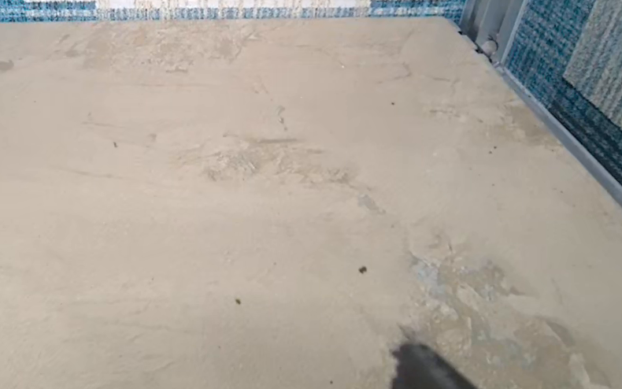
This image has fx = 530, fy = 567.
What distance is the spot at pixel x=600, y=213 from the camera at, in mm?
about 353 millimeters

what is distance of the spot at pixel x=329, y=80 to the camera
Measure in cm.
about 40.3 centimeters

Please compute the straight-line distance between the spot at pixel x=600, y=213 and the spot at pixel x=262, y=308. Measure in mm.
about 196 millimeters

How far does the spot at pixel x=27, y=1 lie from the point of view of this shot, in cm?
about 42.6 centimeters

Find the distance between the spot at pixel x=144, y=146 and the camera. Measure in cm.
about 31.6 centimeters

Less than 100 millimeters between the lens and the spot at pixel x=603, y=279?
no

